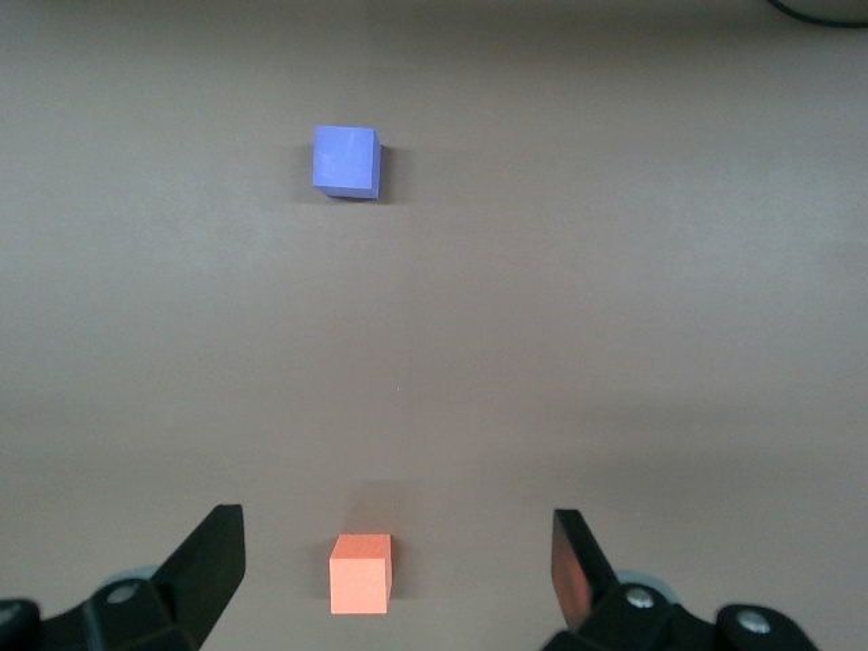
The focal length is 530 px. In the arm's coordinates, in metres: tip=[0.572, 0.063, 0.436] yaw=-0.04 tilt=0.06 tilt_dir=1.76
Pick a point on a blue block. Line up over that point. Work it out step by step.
Blue block: at (345, 149)
Going straight down, the gripper lands at: (430, 358)
Gap right in the image ≈ -0.082 m
Gap up in the image ≈ 0.219 m
Image right, in the arm's axes = (cos(yaw), sin(yaw)) = (cos(-0.04), sin(-0.04)) = (0.999, -0.040)
Image up, in the arm's axes = (-sin(yaw), cos(yaw)) = (0.040, 0.999)
Move = gap right × image right + gap up × image up = -0.082 × (0.999, -0.040) + 0.219 × (0.040, 0.999) = (-0.073, 0.222) m
New position = tip + move = (0.572, 0.063) + (-0.073, 0.222) = (0.499, 0.285) m
Distance to move = √((-0.073)² + 0.222²) = 0.234 m
Lined up before moving (within 0.02 m)? 0.234 ≥ 0.02, so no
